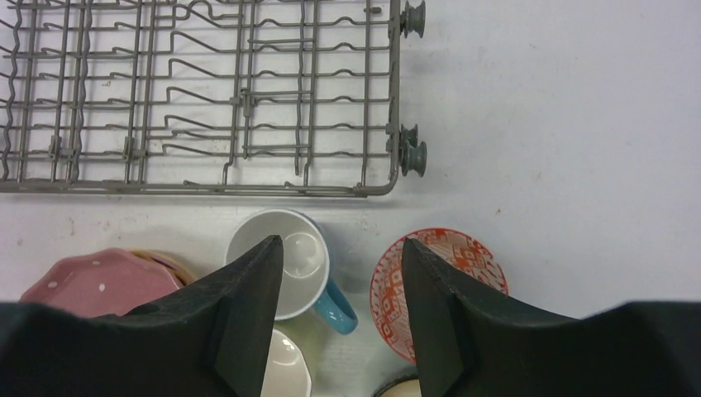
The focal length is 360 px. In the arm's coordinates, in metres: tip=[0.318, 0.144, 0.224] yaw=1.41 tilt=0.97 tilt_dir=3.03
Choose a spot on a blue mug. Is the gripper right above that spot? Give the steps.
Blue mug: at (310, 289)
Going straight down, the gripper lands at: (358, 236)
Gap right in the picture ≈ -0.035 m
Gap up in the picture ≈ -0.041 m
Picture right, in the arm's axes = (cos(yaw), sin(yaw)) = (cos(1.41), sin(1.41)) = (0.160, 0.987)
Picture up, in the arm's axes = (-sin(yaw), cos(yaw)) = (-0.987, 0.160)
Move = gap right · picture right + gap up · picture up = -0.035 · (0.160, 0.987) + (-0.041) · (-0.987, 0.160) = (0.035, -0.041) m
New position = tip + move = (0.318, 0.144) + (0.035, -0.041) = (0.353, 0.103) m
Length of the move = √(0.035² + (-0.041)²) = 0.054 m
Lined up (within 0.02 m)? 0.054 ≥ 0.02, so no
